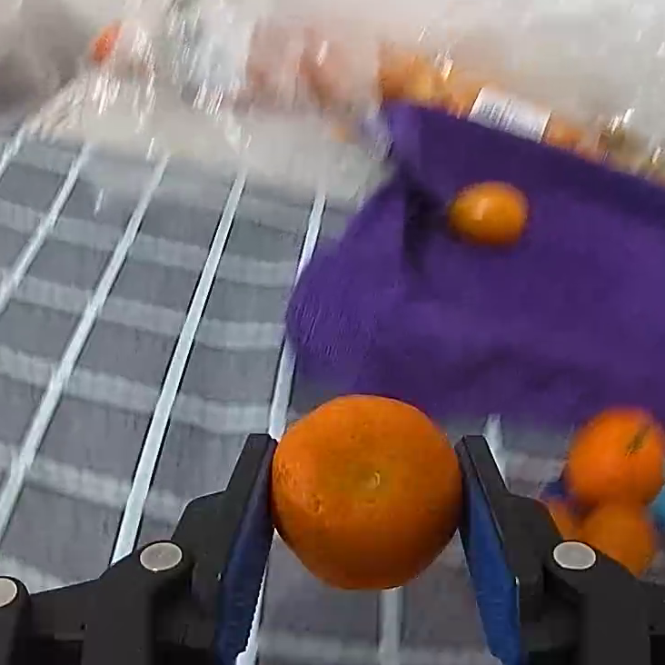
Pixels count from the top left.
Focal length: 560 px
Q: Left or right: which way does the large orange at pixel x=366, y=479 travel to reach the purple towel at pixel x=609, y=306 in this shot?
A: right
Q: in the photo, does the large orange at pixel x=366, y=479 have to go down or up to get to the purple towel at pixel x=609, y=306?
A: up
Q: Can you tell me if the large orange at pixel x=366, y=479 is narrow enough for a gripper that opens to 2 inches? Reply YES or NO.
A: YES
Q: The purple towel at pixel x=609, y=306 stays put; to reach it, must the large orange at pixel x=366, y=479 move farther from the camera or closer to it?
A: farther
